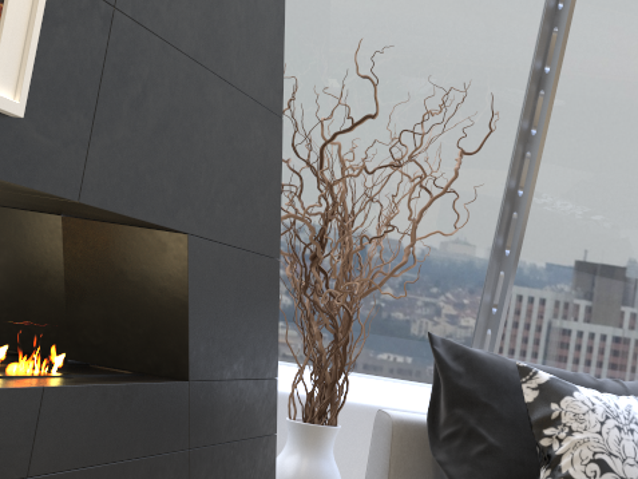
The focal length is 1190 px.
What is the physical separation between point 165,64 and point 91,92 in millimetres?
361

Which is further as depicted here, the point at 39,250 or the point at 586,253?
the point at 586,253

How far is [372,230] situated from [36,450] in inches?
130

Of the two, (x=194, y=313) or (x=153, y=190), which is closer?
(x=153, y=190)

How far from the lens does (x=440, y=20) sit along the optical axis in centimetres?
551

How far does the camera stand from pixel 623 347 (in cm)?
589

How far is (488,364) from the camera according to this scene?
4191mm

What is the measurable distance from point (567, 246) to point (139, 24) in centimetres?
345

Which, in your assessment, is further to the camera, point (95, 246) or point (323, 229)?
point (323, 229)

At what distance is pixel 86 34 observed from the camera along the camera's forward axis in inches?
101

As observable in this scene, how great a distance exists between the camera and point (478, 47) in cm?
554

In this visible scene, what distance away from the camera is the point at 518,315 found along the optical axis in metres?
5.85

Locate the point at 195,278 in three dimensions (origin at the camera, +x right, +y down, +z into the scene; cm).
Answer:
(-34, 11, 331)

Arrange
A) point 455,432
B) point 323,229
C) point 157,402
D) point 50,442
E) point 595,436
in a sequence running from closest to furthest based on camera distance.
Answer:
point 50,442
point 157,402
point 595,436
point 455,432
point 323,229

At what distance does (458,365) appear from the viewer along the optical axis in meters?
4.20

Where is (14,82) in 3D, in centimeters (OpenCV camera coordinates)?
(-57, -30, 229)

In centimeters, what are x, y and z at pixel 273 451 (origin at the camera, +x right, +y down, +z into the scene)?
(-16, 74, 420)

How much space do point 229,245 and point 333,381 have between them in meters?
1.34

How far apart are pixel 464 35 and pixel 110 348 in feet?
9.07

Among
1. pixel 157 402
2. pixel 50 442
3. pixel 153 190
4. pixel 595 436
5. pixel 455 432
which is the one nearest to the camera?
pixel 50 442

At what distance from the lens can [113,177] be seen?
2.76 m

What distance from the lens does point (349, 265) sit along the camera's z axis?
15.8 feet

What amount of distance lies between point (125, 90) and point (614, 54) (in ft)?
11.1
